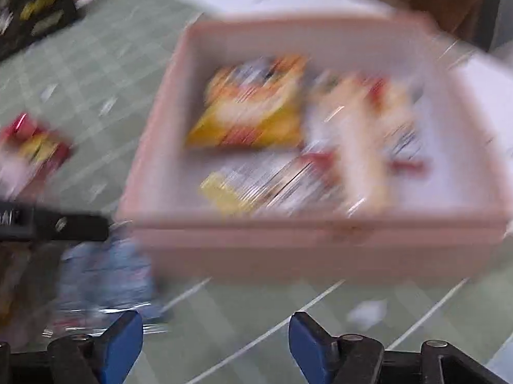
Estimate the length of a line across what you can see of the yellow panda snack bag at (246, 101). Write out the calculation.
Actual span: about 7.1 cm
Endpoints: (206, 101), (300, 102)
Span in the image = sqrt((300 - 206)^2 + (102 - 101)^2) = 94 px
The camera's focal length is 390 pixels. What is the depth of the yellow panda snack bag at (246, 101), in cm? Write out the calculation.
Depth = focal length * actual span / span in the image = 390 * 7.1 / 94 = 29.5 cm
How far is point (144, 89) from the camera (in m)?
0.362
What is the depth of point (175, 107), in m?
0.253
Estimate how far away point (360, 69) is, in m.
0.298
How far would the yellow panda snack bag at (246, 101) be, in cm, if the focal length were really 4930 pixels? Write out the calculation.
Depth = focal length * actual span / span in the image = 4930 * 7.1 / 94 = 372.4 cm
